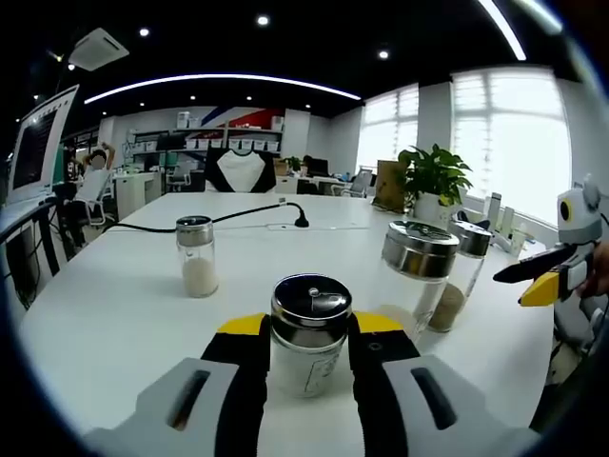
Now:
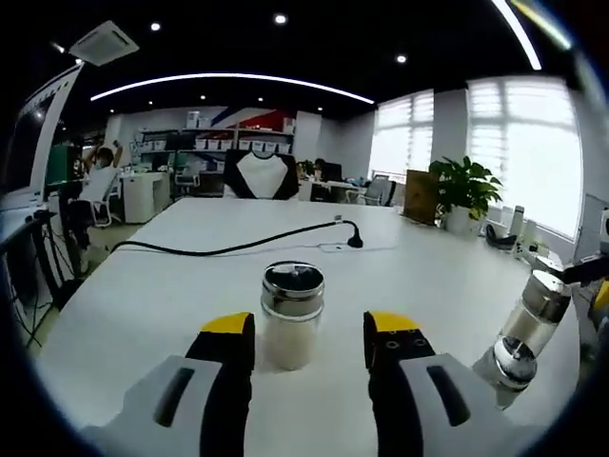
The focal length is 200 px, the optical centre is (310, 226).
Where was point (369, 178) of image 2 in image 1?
[356, 173]
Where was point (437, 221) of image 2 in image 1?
[407, 209]
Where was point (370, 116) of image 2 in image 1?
[357, 112]
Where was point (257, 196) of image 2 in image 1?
[235, 190]
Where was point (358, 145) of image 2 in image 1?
[345, 141]
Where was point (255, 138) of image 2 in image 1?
[244, 137]
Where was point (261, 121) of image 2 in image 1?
[250, 120]
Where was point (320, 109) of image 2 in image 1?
[308, 106]
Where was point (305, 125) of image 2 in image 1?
[294, 122]
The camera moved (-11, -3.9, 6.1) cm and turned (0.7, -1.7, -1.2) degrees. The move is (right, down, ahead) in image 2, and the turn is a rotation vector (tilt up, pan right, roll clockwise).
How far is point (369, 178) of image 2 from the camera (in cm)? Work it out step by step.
Match in image 1: (356, 173)
Lens distortion: small
Corrected for the turn = (356, 173) rotated by (-0.7, 1.7, 1.2) degrees = (363, 176)
Shift in x = 363 - 369 = -6 px, too small to triangulate
Estimated depth ≈ 409.0 cm
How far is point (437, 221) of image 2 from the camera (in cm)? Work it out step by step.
Match in image 1: (407, 209)
Lens distortion: too large to triangulate
Estimated depth ≈ 83.1 cm
